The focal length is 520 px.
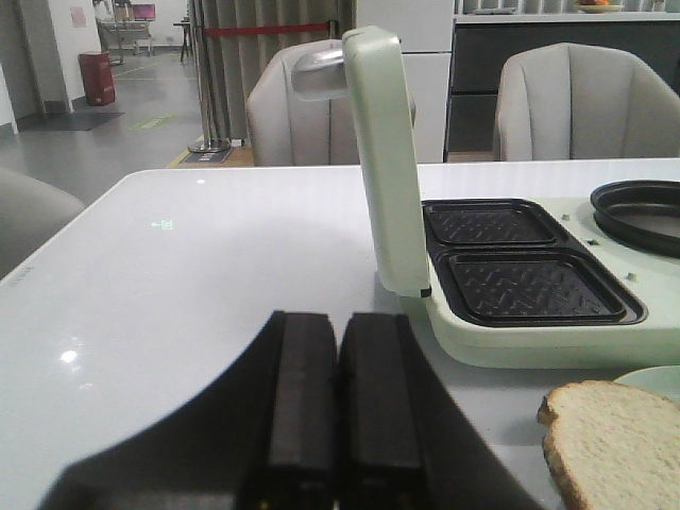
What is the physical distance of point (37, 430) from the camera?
35.3 centimetres

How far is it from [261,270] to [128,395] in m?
0.21

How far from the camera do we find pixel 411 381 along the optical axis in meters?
0.09

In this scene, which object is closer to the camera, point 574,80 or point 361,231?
point 361,231

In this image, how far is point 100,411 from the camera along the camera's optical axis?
0.37m

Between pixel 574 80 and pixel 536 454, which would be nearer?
pixel 536 454

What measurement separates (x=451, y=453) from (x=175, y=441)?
1.51 inches

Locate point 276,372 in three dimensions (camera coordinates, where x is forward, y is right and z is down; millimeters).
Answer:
(93, -11, 25)

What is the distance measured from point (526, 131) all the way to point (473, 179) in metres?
0.56

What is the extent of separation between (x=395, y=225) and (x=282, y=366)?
23.1cm

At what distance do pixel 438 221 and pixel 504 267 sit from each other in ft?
0.35

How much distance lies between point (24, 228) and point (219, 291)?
364 mm

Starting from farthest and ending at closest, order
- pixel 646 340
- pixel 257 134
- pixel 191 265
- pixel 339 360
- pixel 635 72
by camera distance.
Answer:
pixel 257 134
pixel 635 72
pixel 191 265
pixel 646 340
pixel 339 360

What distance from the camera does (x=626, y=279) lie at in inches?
16.13

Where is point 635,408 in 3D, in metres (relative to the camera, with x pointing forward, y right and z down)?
(0.322, 0.181, 0.109)

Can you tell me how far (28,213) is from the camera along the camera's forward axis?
0.72 meters

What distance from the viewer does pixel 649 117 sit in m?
1.30

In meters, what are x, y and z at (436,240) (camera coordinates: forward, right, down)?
(0.491, 0.090, 0.009)

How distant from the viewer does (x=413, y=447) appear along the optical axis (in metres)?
0.07

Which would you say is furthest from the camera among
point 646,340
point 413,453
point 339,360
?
point 646,340

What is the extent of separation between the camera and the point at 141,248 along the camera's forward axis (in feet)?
2.04

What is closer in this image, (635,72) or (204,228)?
(204,228)

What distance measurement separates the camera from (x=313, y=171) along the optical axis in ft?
2.95
